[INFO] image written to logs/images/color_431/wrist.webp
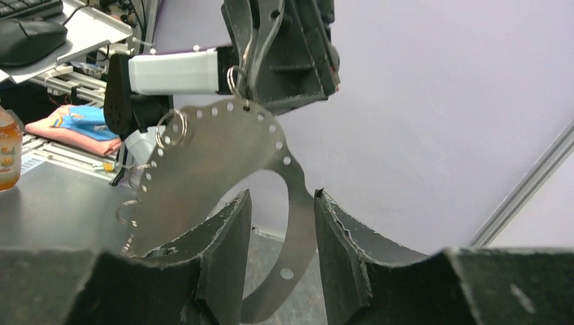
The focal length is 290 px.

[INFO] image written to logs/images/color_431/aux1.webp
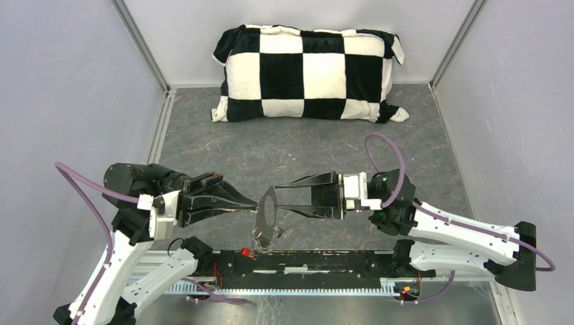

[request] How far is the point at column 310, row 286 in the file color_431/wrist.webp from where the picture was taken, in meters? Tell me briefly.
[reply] Around 0.669 meters.
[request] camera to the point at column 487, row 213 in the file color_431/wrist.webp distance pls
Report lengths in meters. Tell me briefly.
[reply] Roughly 0.829 meters from the viewpoint.
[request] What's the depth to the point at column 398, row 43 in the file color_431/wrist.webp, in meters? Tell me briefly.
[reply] Estimated at 0.639 meters.
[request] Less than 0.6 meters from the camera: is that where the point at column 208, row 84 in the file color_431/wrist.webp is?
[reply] yes
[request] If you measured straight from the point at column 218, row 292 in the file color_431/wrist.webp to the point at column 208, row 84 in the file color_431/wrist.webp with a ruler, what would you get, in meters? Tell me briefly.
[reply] Looks like 0.335 meters.
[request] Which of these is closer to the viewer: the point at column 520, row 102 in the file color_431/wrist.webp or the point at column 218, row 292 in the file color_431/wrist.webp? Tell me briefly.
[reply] The closer one is the point at column 218, row 292 in the file color_431/wrist.webp.
